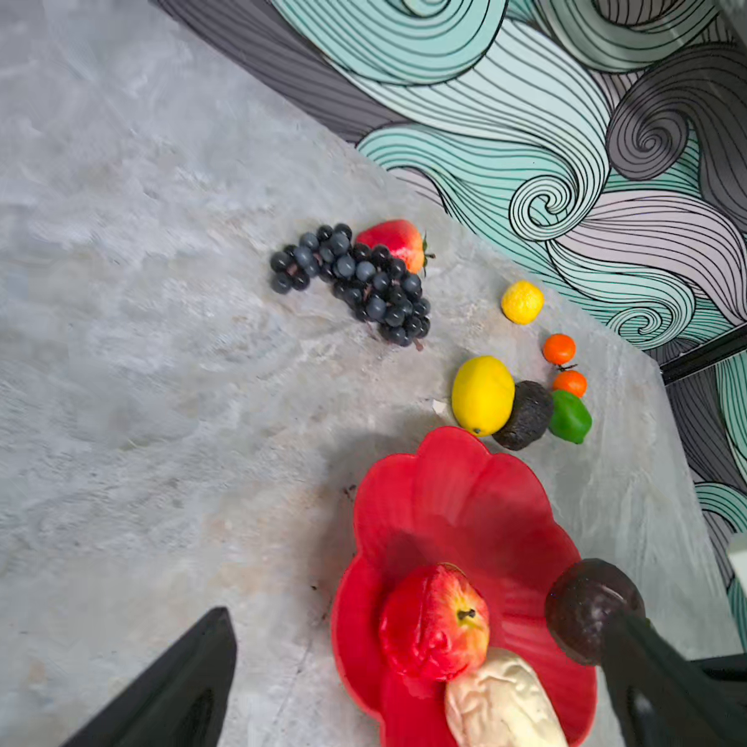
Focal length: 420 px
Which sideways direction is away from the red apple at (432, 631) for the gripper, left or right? Left
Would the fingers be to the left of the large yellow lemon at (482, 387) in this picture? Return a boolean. True
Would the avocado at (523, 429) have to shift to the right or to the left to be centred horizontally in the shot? Left
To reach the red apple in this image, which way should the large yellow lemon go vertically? Down
